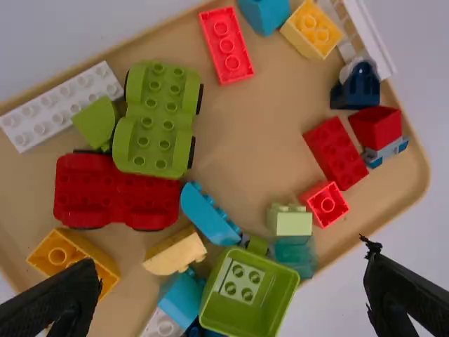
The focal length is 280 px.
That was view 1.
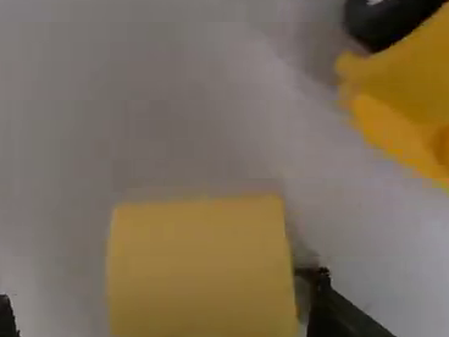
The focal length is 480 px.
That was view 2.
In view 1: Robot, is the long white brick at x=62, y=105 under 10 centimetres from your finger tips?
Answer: No
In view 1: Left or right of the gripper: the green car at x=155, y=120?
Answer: Left, no doubt.
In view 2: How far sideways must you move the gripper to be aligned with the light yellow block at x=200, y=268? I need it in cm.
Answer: 0.6 centimetres to the right, more or less.
